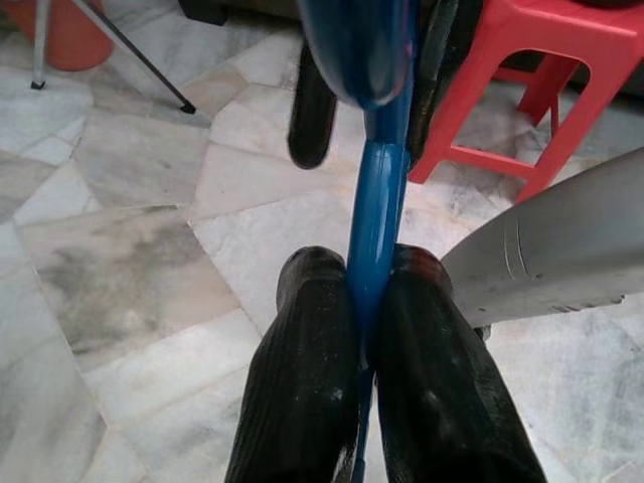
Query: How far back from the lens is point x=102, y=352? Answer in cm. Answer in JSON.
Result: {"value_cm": 75.4}
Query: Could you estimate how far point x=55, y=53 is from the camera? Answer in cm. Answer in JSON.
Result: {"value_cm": 101.0}
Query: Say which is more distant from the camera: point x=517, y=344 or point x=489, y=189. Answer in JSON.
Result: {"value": "point x=489, y=189"}
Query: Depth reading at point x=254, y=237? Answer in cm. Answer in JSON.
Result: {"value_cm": 88.0}
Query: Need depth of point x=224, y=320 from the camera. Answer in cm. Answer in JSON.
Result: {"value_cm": 79.6}
